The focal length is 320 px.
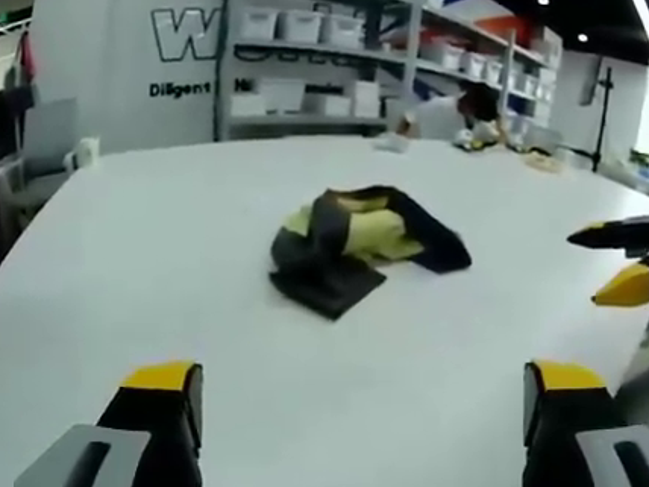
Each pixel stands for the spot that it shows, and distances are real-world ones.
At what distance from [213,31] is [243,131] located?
933 mm

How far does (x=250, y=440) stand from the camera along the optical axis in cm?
19.5

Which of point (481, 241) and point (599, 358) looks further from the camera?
point (481, 241)

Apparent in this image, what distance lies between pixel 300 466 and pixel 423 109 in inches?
79.81

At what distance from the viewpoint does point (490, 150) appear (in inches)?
55.46

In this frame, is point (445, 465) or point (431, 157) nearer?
point (445, 465)

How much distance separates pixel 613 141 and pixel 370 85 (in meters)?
4.381

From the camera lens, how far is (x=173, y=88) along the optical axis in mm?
2220

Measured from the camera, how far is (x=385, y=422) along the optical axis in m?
0.215

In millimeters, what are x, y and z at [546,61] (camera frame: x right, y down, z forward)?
(3148, -2610, 3257)

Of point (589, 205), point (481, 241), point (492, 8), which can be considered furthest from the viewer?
point (492, 8)

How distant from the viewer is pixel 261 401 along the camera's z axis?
22.8cm

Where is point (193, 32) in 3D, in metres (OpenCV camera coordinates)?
(-1.133, -1.682, 2.066)

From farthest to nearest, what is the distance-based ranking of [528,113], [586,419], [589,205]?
[528,113] → [589,205] → [586,419]

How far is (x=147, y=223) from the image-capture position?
475 millimetres

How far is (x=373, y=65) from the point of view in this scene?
2.900 meters

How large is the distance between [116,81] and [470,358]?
2826 mm

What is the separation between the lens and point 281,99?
231.8cm

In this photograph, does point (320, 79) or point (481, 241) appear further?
point (320, 79)

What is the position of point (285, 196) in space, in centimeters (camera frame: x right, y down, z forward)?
(-7.6, -9.0, 61.7)

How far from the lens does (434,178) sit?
2.711 ft

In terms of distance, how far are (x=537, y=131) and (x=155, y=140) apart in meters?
3.638

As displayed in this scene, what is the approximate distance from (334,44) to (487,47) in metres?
2.432
